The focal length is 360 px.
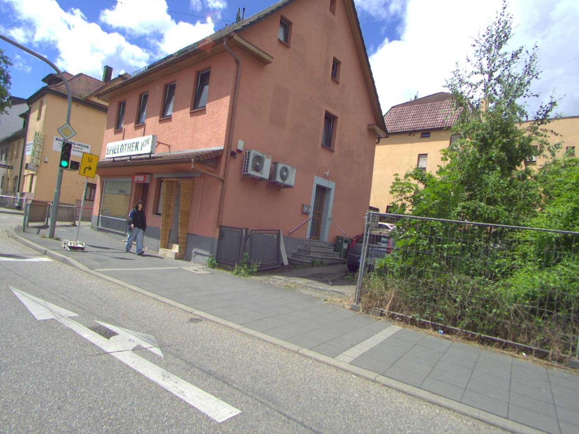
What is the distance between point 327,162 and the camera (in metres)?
14.4

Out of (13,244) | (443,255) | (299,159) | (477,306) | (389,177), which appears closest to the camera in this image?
(477,306)

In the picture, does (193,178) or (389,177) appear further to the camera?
(389,177)

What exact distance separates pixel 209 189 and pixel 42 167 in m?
20.8

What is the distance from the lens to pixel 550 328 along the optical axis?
5.59 metres

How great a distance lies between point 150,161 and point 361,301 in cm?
819

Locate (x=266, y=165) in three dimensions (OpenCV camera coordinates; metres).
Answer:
(-0.73, -1.55, 11.25)

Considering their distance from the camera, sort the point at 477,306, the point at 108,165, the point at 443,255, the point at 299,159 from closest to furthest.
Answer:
1. the point at 477,306
2. the point at 443,255
3. the point at 299,159
4. the point at 108,165

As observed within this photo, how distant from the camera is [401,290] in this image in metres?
6.85

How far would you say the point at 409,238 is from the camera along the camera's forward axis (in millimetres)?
7523

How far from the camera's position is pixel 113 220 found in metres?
15.4

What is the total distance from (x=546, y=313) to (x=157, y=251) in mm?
11050

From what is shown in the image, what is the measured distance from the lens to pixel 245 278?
9.33 meters

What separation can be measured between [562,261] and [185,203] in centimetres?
950

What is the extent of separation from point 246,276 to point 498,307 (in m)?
5.78

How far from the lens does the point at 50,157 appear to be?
989 inches

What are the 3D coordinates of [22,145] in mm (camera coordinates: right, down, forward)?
(-21894, -5640, 28653)

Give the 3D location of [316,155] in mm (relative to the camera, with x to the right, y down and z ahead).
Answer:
(1031, -2292, 13889)

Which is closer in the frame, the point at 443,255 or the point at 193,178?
the point at 443,255

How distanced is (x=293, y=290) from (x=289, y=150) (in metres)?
5.89

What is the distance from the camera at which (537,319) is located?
18.9 ft

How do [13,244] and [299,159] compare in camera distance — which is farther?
[299,159]

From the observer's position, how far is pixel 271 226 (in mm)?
12249
